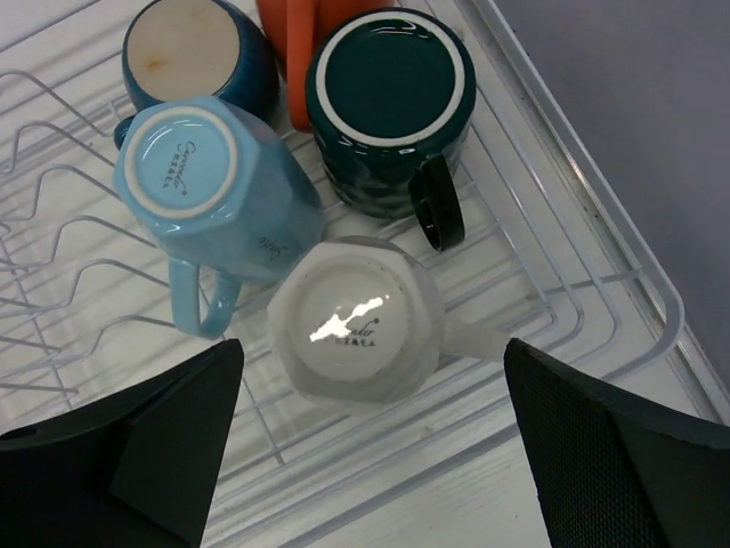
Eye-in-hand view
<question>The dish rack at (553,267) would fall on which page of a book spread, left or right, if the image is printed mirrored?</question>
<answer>left</answer>
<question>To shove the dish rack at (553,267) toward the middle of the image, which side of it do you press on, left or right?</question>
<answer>right</answer>
